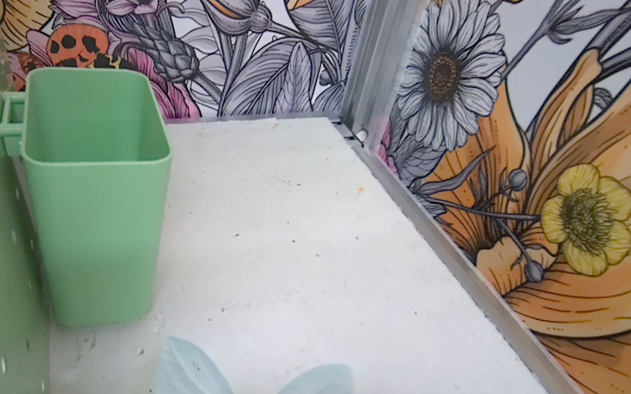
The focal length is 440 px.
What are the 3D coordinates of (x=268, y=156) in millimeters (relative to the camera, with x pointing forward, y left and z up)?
(398, 45, 31)

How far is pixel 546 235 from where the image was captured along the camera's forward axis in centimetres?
36.7

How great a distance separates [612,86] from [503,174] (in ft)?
0.292

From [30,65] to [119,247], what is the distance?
280 millimetres

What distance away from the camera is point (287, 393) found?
224 mm

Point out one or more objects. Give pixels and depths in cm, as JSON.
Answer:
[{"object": "small green cup", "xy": [95, 199], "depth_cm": 16.6}]

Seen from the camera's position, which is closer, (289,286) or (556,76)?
(289,286)

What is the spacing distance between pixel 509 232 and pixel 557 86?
0.102 metres

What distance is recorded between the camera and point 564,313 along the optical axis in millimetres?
356

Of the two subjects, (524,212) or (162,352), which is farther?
(524,212)

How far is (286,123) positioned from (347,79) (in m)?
0.106

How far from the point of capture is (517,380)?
0.275 m

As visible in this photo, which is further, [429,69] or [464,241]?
[429,69]

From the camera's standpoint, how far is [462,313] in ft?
1.005

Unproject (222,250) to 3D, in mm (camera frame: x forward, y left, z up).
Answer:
(294, 65, -35)

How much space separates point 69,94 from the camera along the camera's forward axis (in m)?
0.218

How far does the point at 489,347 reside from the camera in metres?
0.289

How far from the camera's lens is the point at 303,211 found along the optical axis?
350 mm
